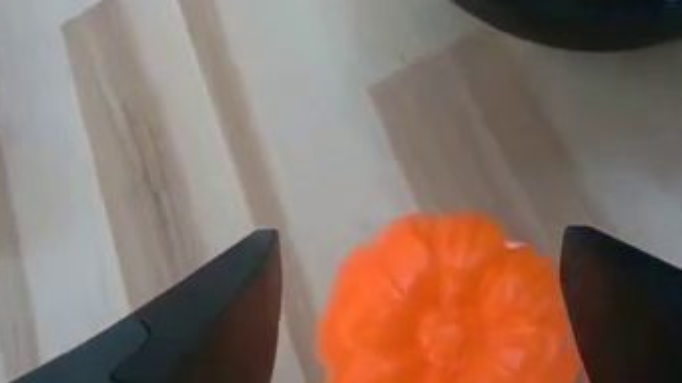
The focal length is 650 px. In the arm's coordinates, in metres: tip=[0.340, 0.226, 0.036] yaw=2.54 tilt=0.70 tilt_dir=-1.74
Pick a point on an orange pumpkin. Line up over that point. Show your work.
Orange pumpkin: at (450, 347)
Going straight down, the gripper lands at: (445, 256)
Gap right in the image ≈ 0.001 m
Gap up in the image ≈ -0.016 m
Image right, in the arm's axes = (cos(yaw), sin(yaw)) = (cos(2.54), sin(2.54)) = (-0.824, 0.566)
Image up, in the arm's axes = (-sin(yaw), cos(yaw)) = (-0.566, -0.824)
Move = gap right * image right + gap up * image up = 0.001 * (-0.824, 0.566) + (-0.016) * (-0.566, -0.824) = (0.008, 0.014) m
Target = tip + move = (0.340, 0.226) + (0.008, 0.014) = (0.348, 0.240) m
Distance to move = sqrt(0.008^2 + 0.014^2) = 0.016 m
Lined up before the move (within 0.02 m)? 0.016 < 0.02, so yes
